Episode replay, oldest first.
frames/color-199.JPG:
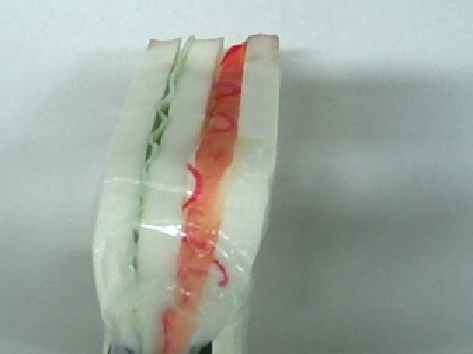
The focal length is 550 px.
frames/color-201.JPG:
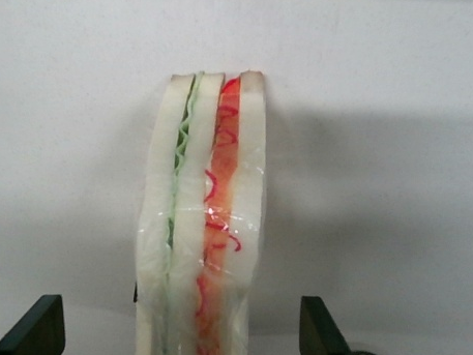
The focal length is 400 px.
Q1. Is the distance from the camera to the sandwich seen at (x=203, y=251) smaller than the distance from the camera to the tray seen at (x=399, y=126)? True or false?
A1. true

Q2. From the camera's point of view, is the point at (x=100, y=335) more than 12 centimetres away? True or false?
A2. true

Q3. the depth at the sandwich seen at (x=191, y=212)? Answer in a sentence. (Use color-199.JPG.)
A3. I'd say 14 centimetres.

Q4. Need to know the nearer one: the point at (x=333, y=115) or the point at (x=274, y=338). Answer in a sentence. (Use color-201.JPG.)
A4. The point at (x=333, y=115) is the nearer one.

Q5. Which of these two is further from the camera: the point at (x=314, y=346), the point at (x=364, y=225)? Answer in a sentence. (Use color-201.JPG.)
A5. The point at (x=364, y=225) sits farther back.

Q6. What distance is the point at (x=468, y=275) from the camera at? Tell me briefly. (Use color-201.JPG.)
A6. About 23 centimetres from the camera.

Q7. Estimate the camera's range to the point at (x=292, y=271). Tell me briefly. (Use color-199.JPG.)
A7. Estimated at 27 centimetres.

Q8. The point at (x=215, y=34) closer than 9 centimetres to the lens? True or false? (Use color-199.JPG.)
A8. false

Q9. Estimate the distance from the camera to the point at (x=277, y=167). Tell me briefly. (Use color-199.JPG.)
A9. Close to 25 centimetres.

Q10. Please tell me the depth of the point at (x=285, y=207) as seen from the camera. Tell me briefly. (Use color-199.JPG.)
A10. Looks like 26 centimetres.

